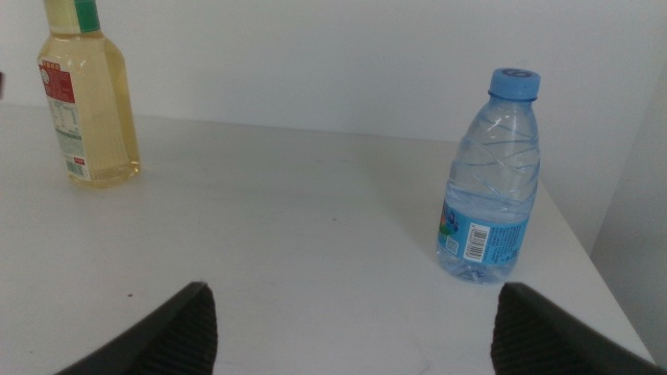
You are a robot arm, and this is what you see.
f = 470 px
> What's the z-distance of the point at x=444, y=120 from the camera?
The distance between the lens and the point at x=444, y=120 is 64.4 cm.
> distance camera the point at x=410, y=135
The estimated depth of the point at x=410, y=135 from the camera is 65.9 cm.
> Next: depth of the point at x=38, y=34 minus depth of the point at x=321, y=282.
The extra depth of the point at x=38, y=34 over the point at x=321, y=282 is 24.0 cm.
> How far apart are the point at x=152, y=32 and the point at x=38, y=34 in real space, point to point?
The estimated distance from the point at x=38, y=34 to the point at x=152, y=32 is 15.6 cm.
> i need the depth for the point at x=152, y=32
From the lens, the point at x=152, y=32 is about 60.4 cm away.
